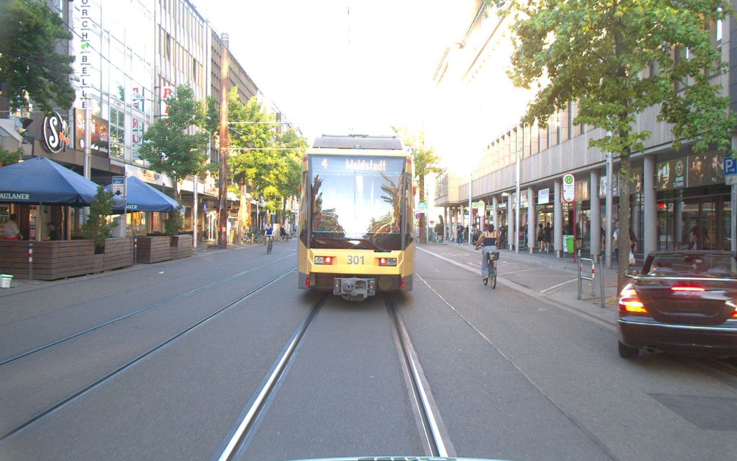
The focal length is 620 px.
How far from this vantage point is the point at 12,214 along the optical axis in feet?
76.6

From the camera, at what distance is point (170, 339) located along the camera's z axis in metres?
8.60

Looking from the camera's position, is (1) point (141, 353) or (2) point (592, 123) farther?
(2) point (592, 123)

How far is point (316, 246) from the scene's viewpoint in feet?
38.1

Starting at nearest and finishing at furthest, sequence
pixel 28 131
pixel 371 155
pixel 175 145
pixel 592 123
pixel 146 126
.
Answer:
pixel 371 155 < pixel 592 123 < pixel 28 131 < pixel 175 145 < pixel 146 126

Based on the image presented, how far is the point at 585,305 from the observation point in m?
13.3

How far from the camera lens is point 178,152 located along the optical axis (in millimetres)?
30108

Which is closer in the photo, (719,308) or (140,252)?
(719,308)

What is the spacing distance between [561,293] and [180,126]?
21937mm

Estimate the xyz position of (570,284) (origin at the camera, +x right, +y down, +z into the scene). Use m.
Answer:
(5.48, 1.53, 17.34)

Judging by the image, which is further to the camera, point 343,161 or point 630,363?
point 343,161

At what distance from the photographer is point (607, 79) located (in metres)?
13.7

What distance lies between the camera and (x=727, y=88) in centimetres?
1618

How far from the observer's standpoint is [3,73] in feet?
53.8

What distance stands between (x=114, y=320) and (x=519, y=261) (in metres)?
21.6

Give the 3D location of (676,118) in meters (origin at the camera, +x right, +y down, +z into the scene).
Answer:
(7.34, -2.49, 15.05)

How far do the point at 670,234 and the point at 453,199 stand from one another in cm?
3626

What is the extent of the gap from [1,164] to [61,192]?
236 centimetres

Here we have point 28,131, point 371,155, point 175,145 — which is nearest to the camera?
point 371,155

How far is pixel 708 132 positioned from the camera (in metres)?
13.4

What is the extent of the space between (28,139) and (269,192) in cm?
3505

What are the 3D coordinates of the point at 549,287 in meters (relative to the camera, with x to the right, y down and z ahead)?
(4.82, 1.60, 17.06)

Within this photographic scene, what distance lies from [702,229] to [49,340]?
75.0 ft
